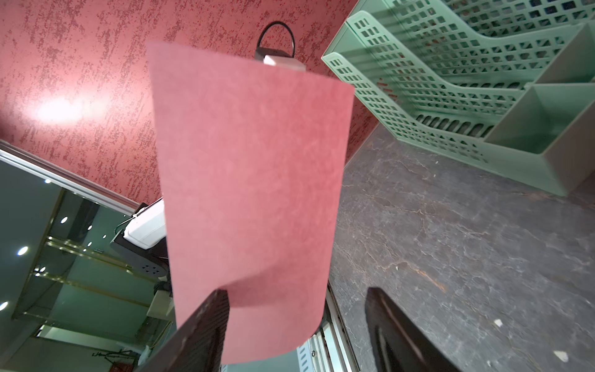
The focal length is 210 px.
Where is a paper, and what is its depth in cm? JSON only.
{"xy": [253, 123], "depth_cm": 7.3}
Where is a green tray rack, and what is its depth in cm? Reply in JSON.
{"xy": [531, 145], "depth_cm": 28.7}
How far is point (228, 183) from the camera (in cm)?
7.8
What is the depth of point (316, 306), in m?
0.113
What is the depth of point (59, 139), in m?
0.595
